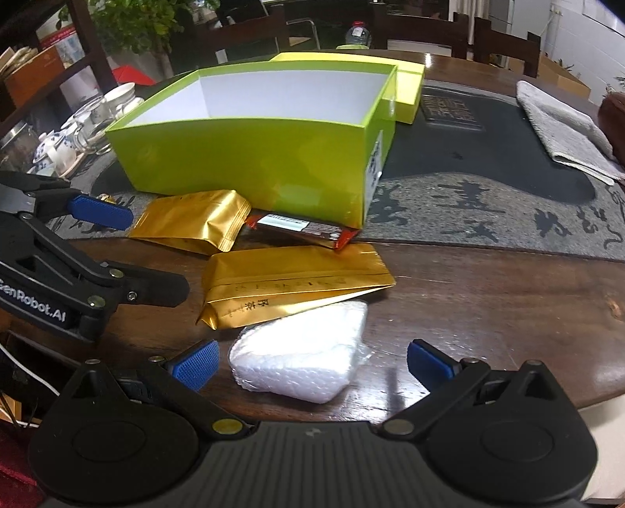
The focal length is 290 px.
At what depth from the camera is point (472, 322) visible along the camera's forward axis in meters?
0.184

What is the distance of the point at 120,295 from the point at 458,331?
203 millimetres

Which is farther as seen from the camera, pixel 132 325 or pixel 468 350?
pixel 132 325

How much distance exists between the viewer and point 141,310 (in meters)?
0.216

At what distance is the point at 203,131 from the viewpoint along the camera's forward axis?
8.15 inches

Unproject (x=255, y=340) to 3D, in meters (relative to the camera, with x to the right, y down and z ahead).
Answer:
(-0.033, 0.050, 0.162)

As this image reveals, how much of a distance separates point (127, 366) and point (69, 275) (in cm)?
14.8

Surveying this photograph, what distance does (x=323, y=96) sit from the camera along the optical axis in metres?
0.324

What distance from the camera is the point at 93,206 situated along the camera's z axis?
0.552 ft

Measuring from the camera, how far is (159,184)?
0.284m

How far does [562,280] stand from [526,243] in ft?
0.168

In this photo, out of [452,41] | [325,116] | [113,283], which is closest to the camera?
[113,283]

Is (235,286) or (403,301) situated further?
(403,301)

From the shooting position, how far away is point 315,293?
7.08 inches

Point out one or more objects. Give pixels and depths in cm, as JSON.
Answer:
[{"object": "open lime-green box", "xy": [250, 155], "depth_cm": 21.2}, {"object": "white bubble-wrapped packet", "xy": [301, 359], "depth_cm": 14.7}, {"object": "grey calligraphy mat", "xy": [489, 211], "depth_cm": 24.3}, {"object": "dark snack bar", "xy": [301, 231], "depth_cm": 22.5}]

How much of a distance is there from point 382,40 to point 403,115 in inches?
32.49

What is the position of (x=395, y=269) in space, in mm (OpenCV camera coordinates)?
(63, 11, 217)

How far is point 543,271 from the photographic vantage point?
0.200m
